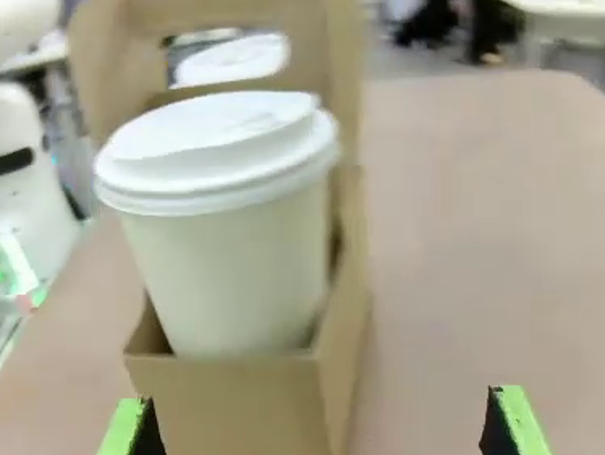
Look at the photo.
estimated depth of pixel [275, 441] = 24.0 cm
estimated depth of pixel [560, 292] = 36.5 cm
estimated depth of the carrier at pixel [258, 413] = 23.3 cm
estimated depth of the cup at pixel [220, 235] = 18.8 cm
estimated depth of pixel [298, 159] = 18.9 cm
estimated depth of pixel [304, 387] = 22.2 cm
